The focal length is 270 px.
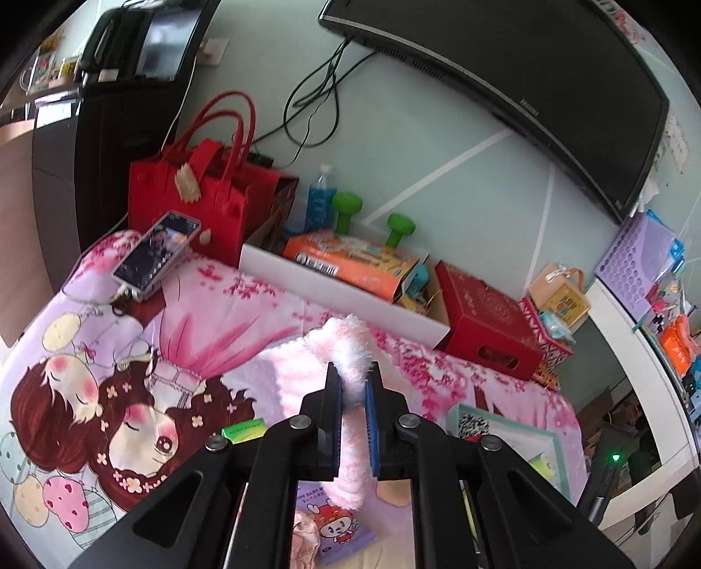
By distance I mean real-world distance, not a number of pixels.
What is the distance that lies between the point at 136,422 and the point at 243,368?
5.87 inches

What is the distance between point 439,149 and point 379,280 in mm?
392

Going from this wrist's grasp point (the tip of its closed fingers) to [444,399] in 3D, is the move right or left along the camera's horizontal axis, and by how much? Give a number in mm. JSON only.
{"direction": "right", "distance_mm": 151}

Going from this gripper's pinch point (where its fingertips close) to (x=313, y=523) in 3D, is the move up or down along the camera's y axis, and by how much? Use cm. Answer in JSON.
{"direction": "down", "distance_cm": 16.3}

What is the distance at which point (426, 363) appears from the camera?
43.6 cm

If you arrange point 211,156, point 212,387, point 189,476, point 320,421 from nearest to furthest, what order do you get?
point 189,476 → point 320,421 → point 212,387 → point 211,156

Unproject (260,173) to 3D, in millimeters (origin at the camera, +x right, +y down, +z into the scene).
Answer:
(-167, -239, 446)

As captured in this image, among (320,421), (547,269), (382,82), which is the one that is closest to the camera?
(320,421)

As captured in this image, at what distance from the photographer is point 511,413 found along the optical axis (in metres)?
0.42

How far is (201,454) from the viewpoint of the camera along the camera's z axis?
0.06m

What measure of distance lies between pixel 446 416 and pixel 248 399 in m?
0.28

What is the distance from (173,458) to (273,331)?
8.49 inches

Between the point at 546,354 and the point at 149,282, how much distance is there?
0.96 metres

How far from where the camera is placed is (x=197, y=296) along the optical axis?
34.2cm

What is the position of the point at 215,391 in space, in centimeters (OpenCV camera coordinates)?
(-14.8, 10.1, 26.1)

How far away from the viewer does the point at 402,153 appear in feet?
1.89

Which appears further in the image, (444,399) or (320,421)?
(444,399)

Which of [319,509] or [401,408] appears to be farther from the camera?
[319,509]

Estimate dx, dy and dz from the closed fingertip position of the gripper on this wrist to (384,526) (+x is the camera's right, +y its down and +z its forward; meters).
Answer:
(0.038, 0.207, 0.081)

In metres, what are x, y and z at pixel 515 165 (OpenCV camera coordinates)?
(0.435, -0.356, 0.541)

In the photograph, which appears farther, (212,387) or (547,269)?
(547,269)

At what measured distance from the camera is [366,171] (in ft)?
2.01

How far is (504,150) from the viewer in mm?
523

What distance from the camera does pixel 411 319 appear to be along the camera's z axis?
47.0 cm

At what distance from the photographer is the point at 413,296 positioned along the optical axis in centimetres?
60.5

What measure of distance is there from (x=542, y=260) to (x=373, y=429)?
87.3cm

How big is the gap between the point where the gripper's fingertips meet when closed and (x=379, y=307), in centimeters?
33.4
